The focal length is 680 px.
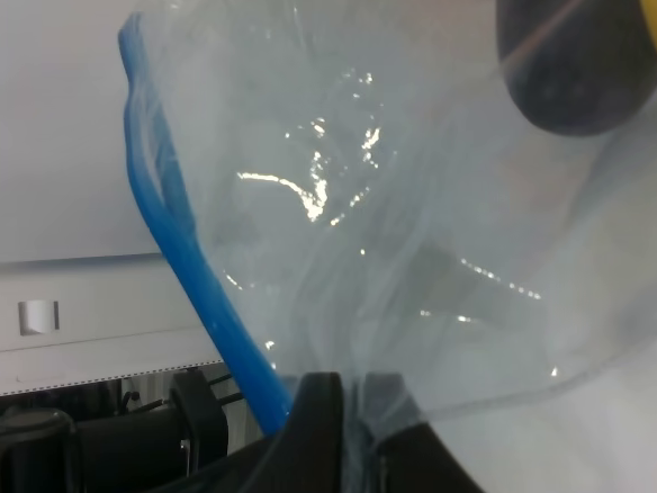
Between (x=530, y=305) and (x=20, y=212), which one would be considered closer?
(x=530, y=305)

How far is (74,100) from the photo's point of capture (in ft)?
2.731

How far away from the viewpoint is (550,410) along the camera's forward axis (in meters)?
0.271

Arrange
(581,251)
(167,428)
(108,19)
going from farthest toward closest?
(108,19), (167,428), (581,251)

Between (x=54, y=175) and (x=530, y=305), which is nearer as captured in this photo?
(x=530, y=305)

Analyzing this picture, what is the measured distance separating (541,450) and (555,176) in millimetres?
109

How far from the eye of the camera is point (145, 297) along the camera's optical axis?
1.427 meters

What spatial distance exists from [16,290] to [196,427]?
899 mm

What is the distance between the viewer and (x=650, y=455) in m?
0.097

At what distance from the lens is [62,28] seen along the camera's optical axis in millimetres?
788

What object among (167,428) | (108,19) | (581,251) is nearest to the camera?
(581,251)

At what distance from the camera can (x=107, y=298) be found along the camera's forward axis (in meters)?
1.392

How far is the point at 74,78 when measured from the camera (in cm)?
82.0

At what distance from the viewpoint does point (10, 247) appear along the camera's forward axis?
893 millimetres

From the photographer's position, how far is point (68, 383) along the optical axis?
1.448 metres

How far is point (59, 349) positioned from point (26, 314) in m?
0.105

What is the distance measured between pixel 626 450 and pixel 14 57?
82.5cm

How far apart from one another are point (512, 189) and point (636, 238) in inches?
2.03

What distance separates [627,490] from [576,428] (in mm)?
171

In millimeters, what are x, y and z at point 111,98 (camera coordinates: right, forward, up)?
(-268, 847, 183)

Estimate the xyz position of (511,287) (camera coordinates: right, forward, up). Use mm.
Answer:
(76, 281, -17)

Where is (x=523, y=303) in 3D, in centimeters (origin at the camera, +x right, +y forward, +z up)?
(8.0, 27.9, -2.3)
